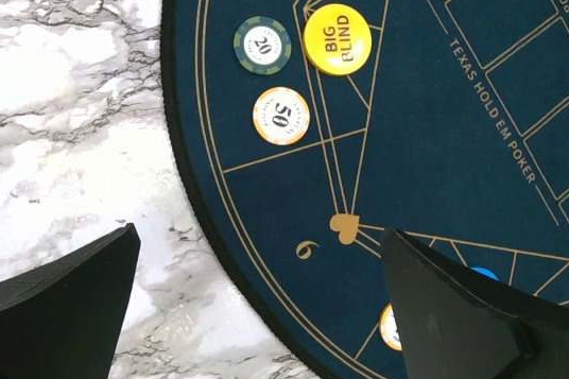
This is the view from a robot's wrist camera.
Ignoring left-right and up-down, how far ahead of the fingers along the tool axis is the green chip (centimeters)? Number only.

17.5

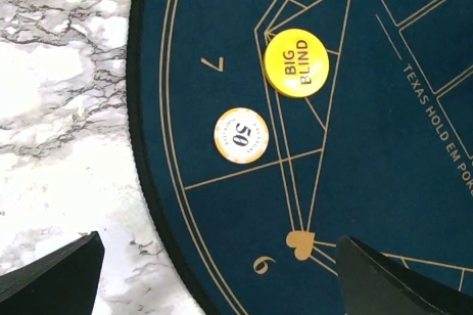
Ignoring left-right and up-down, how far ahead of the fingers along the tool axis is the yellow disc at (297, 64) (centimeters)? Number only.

18.3

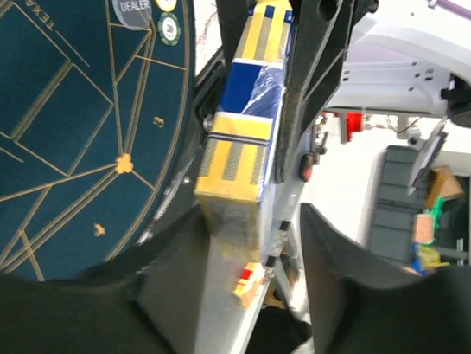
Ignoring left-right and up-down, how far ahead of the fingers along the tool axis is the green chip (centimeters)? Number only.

32.3

